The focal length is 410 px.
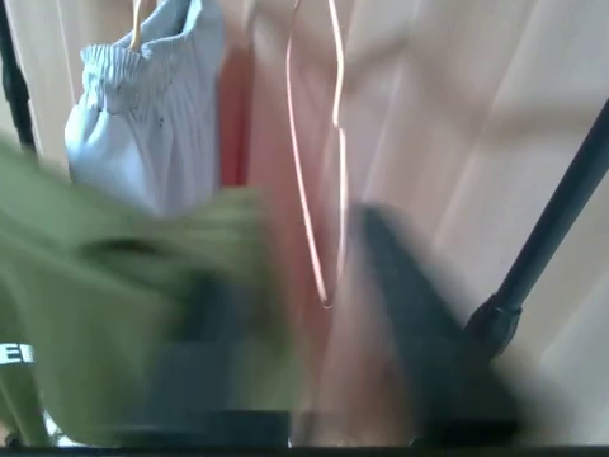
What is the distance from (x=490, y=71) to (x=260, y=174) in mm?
339

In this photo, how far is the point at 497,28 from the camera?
42.3 centimetres

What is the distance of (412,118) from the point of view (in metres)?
0.509

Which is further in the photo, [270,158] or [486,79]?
[270,158]

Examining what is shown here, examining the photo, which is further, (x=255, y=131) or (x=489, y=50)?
(x=255, y=131)

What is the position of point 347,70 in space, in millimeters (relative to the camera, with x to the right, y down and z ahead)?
(50, -189, 500)

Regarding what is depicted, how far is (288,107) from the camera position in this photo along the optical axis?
0.558 m

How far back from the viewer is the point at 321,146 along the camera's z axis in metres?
0.571

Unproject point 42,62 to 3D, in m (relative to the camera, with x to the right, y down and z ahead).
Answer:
(-0.480, -0.304, 0.721)

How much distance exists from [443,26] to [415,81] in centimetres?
6.3

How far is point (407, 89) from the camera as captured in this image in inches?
19.42

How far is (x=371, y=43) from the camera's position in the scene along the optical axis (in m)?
0.476

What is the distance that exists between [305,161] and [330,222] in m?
0.103

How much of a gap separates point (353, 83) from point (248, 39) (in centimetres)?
15.3

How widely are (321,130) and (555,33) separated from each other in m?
0.267

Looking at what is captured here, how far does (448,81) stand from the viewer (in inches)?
18.49

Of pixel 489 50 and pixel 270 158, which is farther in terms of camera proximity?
pixel 270 158

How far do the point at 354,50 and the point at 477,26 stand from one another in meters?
0.129

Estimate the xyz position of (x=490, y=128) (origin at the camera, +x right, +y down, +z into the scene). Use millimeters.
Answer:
(205, -111, 474)

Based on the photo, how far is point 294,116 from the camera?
0.562 metres

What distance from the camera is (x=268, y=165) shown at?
2.066 feet
